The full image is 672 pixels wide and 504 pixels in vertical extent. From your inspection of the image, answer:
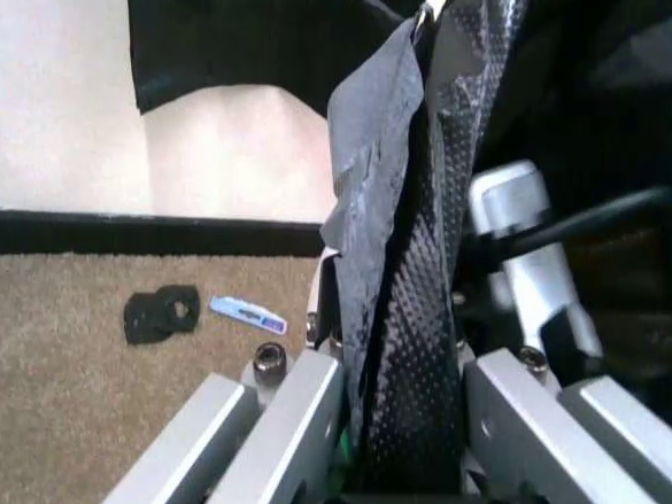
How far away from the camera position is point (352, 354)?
93 millimetres

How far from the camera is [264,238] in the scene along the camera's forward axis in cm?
57.4

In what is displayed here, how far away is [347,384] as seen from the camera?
93 mm

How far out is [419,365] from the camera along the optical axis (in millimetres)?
86

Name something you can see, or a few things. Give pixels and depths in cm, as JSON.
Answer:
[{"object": "bag", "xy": [394, 255], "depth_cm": 8.8}]

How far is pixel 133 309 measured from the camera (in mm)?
470

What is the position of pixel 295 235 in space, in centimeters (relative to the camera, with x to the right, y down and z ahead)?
(-6.4, -1.9, 59.4)

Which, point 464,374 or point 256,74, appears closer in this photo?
point 464,374

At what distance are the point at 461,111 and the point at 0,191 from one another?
1.708 ft

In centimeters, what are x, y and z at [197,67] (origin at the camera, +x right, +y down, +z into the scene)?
(-13.9, -13.9, 37.2)

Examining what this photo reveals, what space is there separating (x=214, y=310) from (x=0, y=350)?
0.725 feet

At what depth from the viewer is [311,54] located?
1.372 ft

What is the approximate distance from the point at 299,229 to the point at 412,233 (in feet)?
1.671

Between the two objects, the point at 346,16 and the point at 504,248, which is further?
the point at 346,16

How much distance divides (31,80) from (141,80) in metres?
0.128

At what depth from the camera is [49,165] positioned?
417 mm

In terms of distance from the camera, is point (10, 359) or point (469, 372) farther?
point (10, 359)

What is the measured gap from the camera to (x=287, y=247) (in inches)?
23.55
